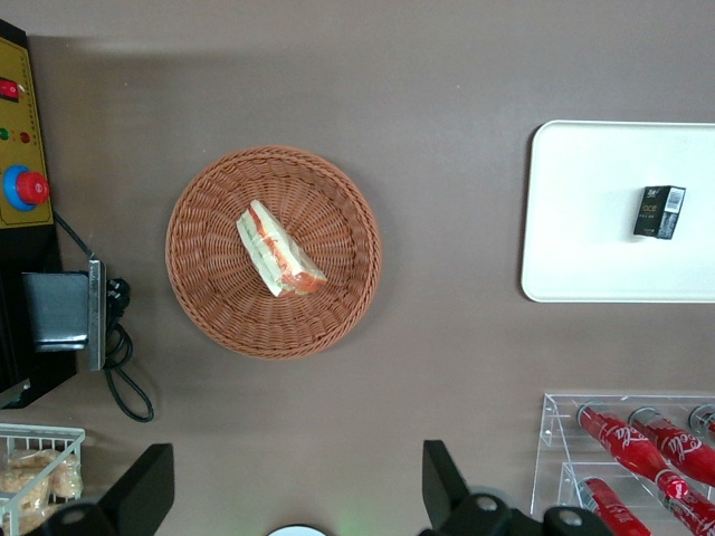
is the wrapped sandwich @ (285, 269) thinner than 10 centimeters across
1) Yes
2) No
1)
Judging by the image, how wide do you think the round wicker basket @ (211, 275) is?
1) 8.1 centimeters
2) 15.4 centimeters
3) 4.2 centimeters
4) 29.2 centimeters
4)
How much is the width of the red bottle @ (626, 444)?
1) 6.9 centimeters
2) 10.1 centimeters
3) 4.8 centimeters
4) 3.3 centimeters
3)
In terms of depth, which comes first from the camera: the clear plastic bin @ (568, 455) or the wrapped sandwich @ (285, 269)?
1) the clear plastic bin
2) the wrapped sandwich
2)
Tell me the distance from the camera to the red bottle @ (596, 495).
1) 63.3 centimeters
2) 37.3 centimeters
1)
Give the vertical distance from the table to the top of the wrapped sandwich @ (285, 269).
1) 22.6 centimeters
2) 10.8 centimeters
2)
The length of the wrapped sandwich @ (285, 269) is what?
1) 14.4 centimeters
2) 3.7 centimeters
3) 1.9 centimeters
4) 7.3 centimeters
1)
